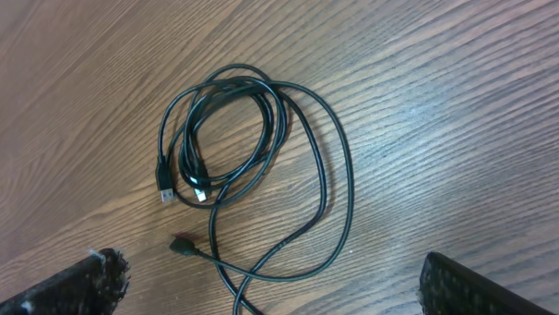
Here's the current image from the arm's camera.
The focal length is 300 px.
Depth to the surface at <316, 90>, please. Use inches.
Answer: 10.2
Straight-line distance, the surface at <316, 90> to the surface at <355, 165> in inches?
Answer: 2.9
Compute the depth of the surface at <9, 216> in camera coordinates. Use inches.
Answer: 18.5
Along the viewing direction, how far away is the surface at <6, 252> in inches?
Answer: 18.3
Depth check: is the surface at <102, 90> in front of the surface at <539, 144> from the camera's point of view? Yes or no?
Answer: No.
